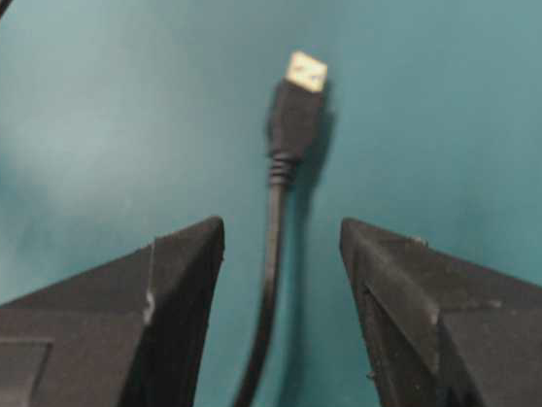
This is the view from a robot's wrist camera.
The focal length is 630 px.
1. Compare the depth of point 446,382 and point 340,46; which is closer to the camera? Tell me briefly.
Point 446,382, it seems.
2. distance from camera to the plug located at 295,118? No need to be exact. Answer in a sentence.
It's about 8 inches away.
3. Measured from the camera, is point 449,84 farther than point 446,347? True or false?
true
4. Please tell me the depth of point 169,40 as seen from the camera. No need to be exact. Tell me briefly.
Close to 9 inches.
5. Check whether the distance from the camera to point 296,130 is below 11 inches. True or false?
true
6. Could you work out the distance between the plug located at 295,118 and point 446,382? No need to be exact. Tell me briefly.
Looks like 5 inches.
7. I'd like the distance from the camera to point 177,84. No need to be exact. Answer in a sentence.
The depth is 9 inches.
